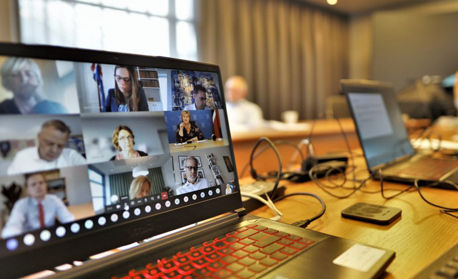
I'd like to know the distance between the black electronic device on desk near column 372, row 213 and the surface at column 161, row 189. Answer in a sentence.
A straight line from the black electronic device on desk near column 372, row 213 to the surface at column 161, row 189 would be 37.6 cm long.

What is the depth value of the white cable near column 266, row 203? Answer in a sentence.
The white cable near column 266, row 203 appears at a camera distance of 76.4 cm.

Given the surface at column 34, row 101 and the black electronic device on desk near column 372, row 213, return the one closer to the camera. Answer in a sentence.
Depth-wise, of the surface at column 34, row 101 and the black electronic device on desk near column 372, row 213, the nearer is the surface at column 34, row 101.

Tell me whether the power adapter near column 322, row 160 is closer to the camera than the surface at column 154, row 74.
no

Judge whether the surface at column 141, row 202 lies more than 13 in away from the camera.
yes

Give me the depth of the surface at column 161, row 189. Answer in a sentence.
From where the picture was taken, the surface at column 161, row 189 is about 61.6 cm away.

